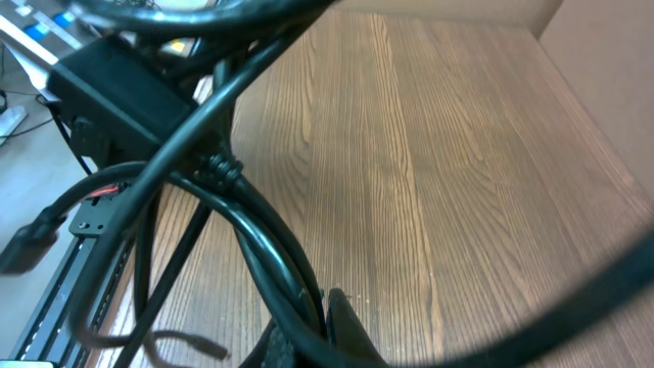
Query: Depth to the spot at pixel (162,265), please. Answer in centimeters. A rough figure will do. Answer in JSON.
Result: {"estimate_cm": 39}
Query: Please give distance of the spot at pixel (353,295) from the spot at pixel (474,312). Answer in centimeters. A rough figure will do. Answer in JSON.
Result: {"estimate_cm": 14}
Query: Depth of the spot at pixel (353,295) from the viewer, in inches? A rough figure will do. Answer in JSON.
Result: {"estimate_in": 15}
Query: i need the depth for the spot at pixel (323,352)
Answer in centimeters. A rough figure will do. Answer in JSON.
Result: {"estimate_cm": 6}
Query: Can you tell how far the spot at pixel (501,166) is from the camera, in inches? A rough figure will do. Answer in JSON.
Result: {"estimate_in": 21}
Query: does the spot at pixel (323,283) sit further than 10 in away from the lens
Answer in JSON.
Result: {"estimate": true}
